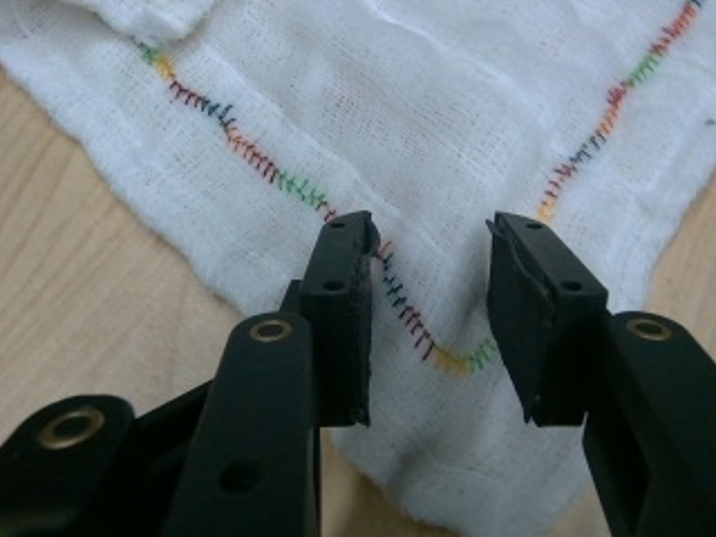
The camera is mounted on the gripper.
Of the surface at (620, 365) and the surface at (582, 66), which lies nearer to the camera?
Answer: the surface at (620, 365)
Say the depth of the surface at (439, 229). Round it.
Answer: 10 cm
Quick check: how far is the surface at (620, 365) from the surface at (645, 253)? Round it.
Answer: 6 cm
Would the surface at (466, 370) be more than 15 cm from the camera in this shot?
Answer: no
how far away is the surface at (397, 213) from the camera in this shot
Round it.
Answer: 11 cm
